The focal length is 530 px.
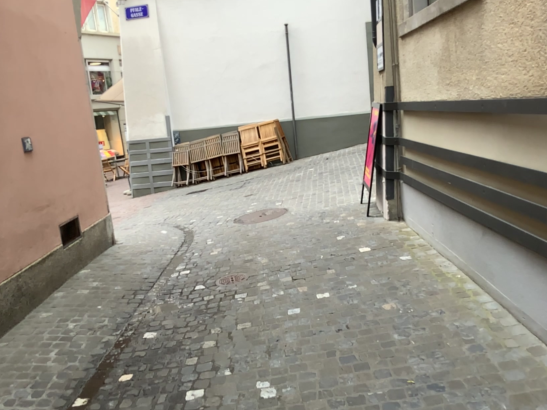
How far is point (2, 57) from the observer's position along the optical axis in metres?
4.21

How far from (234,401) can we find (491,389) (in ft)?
4.18

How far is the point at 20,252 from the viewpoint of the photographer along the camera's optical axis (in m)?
4.21

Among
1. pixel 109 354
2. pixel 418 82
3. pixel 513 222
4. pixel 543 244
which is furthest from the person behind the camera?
pixel 418 82

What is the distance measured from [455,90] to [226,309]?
7.71 ft

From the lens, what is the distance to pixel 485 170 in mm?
3376

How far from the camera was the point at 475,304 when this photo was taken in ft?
11.2

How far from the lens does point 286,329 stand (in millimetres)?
3563

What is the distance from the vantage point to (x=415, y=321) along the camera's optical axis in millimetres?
3311

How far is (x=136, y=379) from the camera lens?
10.5ft

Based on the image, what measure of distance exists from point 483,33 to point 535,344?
72.4 inches

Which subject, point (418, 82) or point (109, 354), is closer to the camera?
point (109, 354)

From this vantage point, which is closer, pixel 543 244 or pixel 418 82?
pixel 543 244

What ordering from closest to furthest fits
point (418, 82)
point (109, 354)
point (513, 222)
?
point (513, 222) < point (109, 354) < point (418, 82)

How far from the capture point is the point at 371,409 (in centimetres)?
252

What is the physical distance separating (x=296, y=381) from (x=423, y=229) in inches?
97.3

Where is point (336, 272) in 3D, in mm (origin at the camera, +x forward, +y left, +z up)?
(4449, -528, -562)

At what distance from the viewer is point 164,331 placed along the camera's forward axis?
3.86 meters

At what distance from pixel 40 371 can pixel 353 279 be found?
2.32m

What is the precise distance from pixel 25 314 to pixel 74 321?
45 centimetres

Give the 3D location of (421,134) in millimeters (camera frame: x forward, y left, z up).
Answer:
(4667, -1303, 617)

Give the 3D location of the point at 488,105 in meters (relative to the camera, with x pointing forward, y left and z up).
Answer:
(3.16, -1.28, 0.60)
